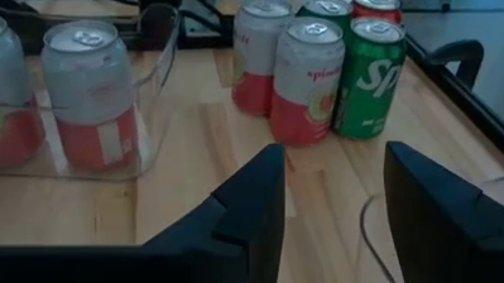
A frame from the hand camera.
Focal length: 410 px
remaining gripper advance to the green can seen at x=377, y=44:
28.2 cm
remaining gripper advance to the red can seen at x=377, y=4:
37.1 cm
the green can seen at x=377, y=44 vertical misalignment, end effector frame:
down by 4.1 cm
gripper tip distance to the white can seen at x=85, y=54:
26.3 cm
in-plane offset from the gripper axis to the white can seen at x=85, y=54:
left by 16.4 cm, then down by 2.9 cm
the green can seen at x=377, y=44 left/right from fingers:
right by 7.3 cm
